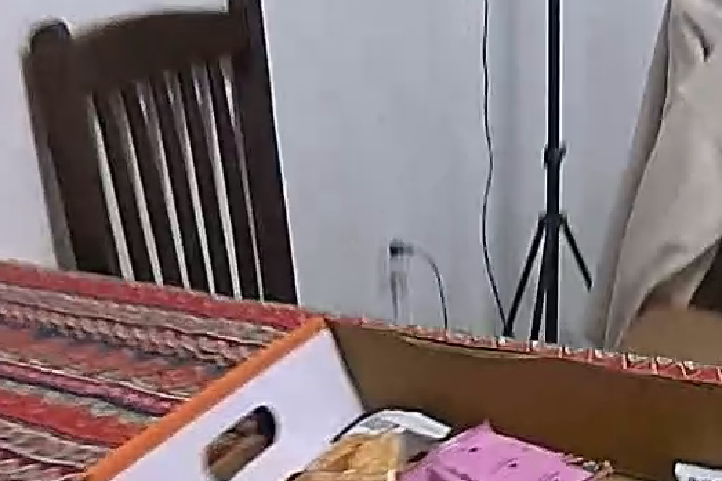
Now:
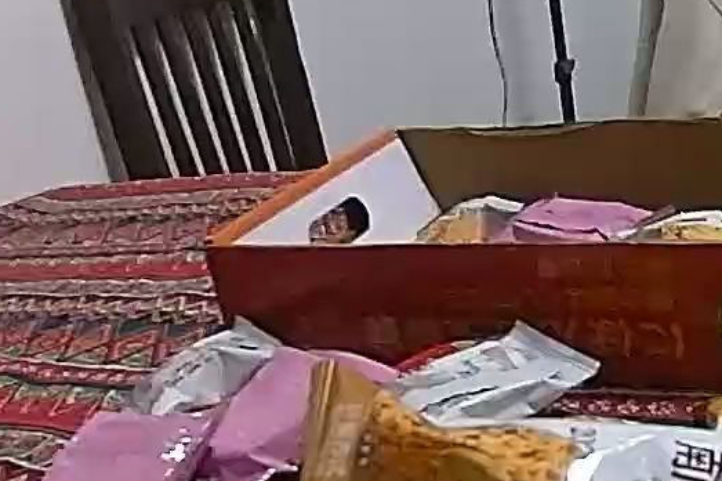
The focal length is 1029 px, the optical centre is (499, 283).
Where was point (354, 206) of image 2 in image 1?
[263, 415]
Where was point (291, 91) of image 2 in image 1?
[260, 156]
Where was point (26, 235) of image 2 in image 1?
out of view
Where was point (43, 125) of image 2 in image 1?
out of view
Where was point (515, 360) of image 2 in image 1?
out of view
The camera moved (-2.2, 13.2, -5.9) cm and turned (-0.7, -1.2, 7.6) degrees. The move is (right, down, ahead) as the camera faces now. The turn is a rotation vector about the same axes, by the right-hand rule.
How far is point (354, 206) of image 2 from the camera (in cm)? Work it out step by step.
Same point in image 1: (263, 415)
Lens distortion: small
With the camera's turn undone = (263, 415) rotated by (0.7, 1.2, -7.6) degrees = (304, 430)
Shift in y = 430 − 206 = 224 px
Pixels from centre = 430 − 283 = 147 px
Depth = (focal length × move down − pixels from centre × move ahead) ÷ shift = (1029 × 13.2 − 147 × (-5.9)) ÷ 224 = (13582.8 − (-867.3)) ÷ 224 = 14450.1 ÷ 224 = 64.5 cm
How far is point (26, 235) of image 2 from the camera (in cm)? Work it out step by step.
Same point in image 1: out of view, so can't triangulate
Depth ≈ 86.2 cm
